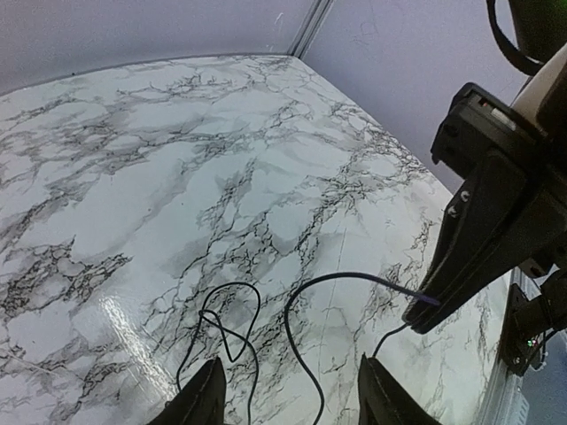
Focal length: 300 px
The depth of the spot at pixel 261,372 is 21.8 centimeters.
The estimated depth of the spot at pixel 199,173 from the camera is 31.7 centimeters.
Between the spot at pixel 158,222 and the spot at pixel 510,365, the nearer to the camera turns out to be the spot at pixel 158,222.
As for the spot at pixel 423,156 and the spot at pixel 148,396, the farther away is the spot at pixel 423,156.
